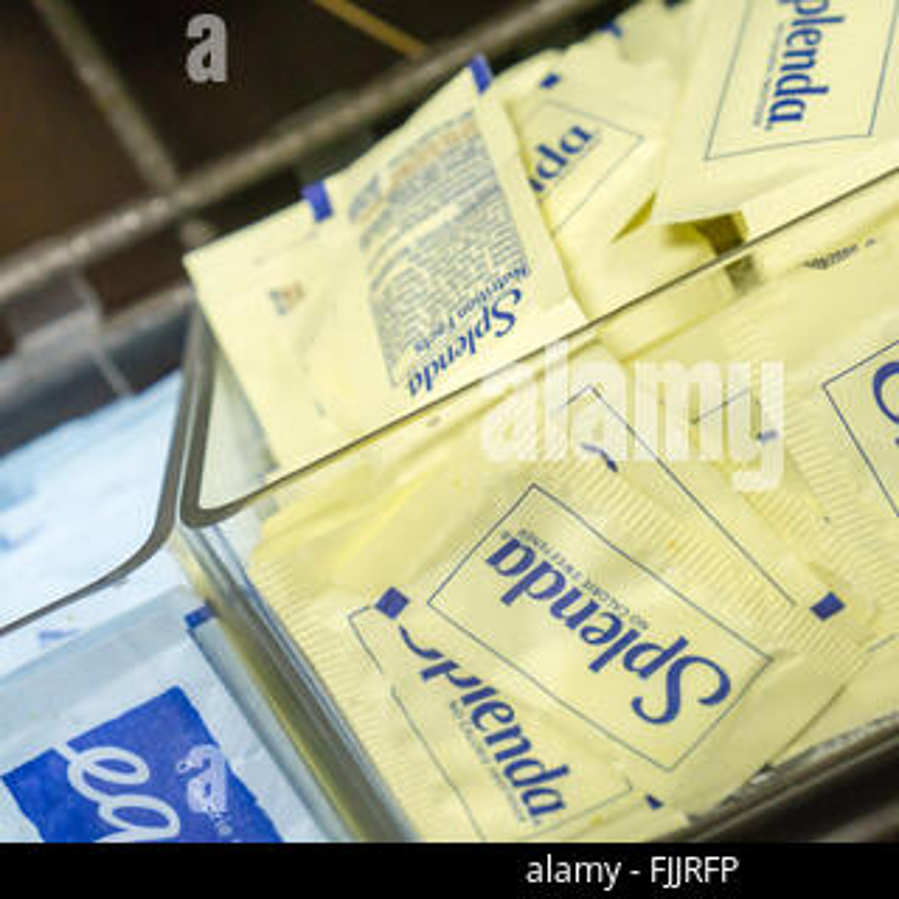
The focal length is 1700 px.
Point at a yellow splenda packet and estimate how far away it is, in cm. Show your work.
Position in the image: (582, 613)
Edge pixels: (307, 523), (824, 703)
Size in pixels = sqrt((824 - 307)^2 + (703 - 523)^2) = 547 px
Physical size: about 6.1 cm
Distance from the camera = focal length * physical size / size in pixels = 1700 * 6.1 / 547 = 19.0 cm
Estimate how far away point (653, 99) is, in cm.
20.8
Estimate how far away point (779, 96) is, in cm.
19.5
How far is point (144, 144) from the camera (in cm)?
24.8
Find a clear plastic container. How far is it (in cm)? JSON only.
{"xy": [265, 490], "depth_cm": 18.4}
